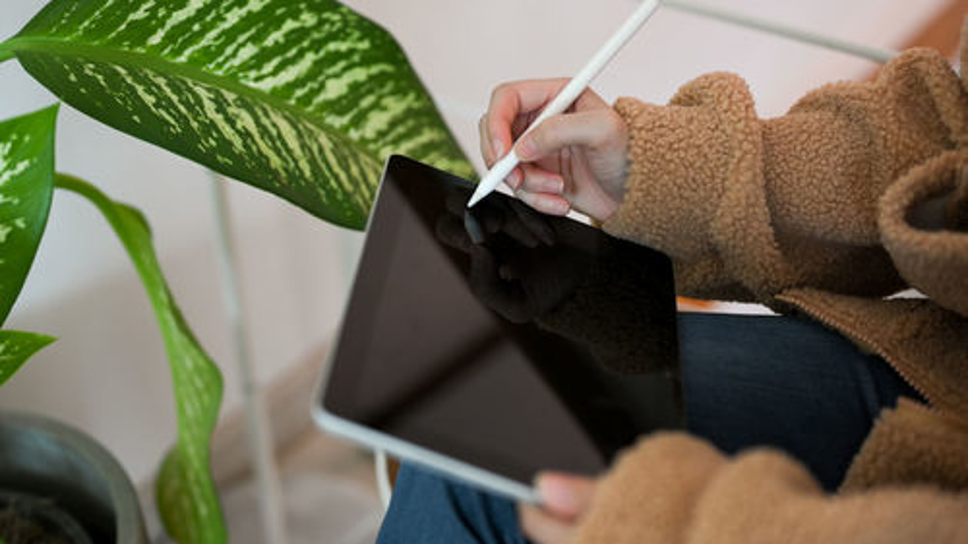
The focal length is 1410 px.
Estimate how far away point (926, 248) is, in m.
0.744
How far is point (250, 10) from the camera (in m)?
0.776
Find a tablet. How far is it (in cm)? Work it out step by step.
Position in the image: (500, 339)
Opposite edges: (349, 304), (678, 382)
Span in the image = √((678 − 349)² + (382 − 304)²) = 338 px
Physical span ≈ 17.0 cm
Distance = focal length × physical span / span in the image = 1410 × 17.0 / 338 = 70.9 cm
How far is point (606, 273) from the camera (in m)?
0.785
